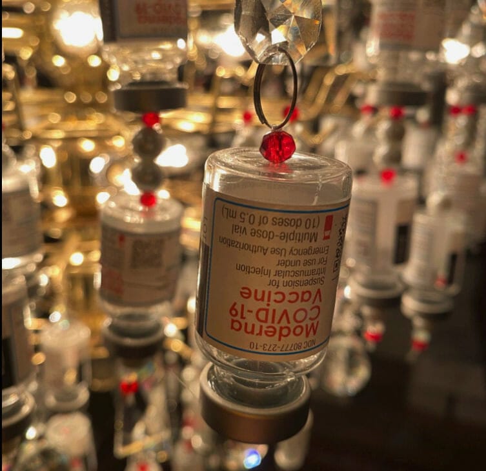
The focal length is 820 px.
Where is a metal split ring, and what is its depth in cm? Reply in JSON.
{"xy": [259, 88], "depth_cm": 13.7}
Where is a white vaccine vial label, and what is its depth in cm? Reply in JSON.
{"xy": [268, 277], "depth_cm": 13.5}
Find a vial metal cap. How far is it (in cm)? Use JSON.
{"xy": [252, 416], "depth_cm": 14.3}
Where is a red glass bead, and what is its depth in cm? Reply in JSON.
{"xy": [277, 146], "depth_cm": 13.9}
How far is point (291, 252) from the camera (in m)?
0.134
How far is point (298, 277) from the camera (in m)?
0.136
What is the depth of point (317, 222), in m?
0.134
